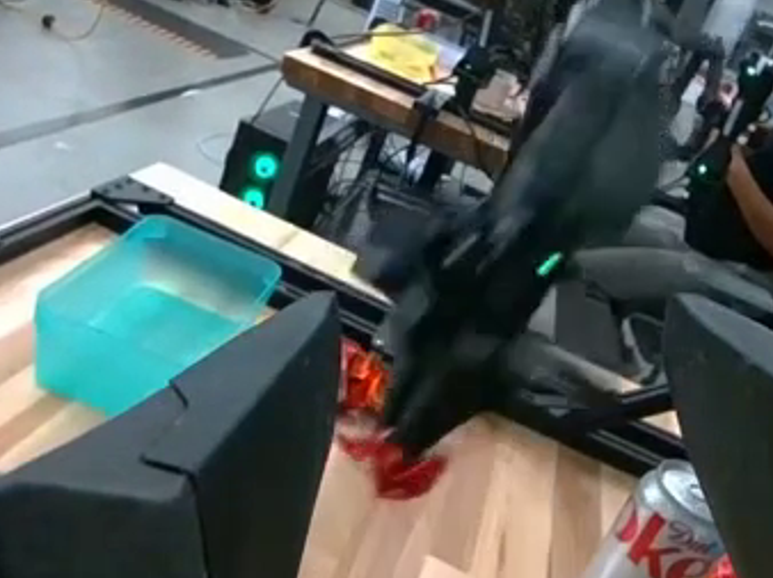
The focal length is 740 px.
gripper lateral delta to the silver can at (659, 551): Right: 4.9 inches
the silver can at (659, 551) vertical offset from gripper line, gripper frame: Down: 12.3 inches
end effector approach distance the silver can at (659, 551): 10.5 inches
